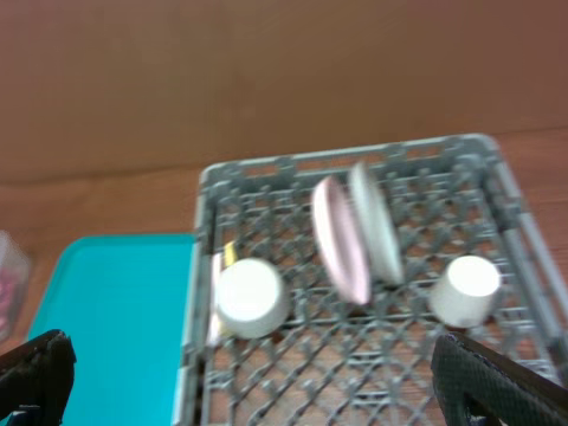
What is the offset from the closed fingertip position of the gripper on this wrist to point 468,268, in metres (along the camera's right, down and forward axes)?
(0.241, 0.036, 0.412)

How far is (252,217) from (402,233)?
0.267 metres

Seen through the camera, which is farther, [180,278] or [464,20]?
[180,278]

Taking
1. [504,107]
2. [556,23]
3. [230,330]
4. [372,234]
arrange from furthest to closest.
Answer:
[504,107]
[556,23]
[230,330]
[372,234]

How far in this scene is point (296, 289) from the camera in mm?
629

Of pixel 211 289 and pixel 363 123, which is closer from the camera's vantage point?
pixel 211 289

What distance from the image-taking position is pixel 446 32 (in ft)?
2.001

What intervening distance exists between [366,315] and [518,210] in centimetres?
26.3

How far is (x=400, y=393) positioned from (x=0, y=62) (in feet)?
2.757

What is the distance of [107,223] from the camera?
782 mm

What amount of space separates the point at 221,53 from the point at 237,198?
0.840ft

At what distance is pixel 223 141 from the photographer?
0.792 m

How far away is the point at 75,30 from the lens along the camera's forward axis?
1.937 feet

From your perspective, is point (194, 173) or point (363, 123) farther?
point (194, 173)

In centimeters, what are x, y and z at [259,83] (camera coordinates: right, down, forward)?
(-4.4, -22.9, 67.7)

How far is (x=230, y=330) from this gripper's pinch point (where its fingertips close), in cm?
48.2

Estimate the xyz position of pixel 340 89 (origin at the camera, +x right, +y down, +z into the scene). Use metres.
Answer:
(0.099, -0.220, 0.692)

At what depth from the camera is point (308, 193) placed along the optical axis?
2.415ft

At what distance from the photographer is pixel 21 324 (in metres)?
0.664

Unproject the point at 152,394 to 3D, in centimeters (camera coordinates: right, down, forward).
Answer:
(-20.0, 27.6, 56.7)

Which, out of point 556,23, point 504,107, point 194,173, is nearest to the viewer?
point 556,23

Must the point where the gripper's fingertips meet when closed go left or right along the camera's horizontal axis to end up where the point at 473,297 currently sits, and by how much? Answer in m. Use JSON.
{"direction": "right", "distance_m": 0.241}

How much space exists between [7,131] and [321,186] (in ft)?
2.299

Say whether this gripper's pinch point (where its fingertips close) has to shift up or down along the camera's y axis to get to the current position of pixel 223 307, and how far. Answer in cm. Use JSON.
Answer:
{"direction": "down", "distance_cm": 9.9}

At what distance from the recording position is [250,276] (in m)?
0.559

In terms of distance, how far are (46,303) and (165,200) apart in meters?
0.297

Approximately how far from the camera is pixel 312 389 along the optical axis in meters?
0.539
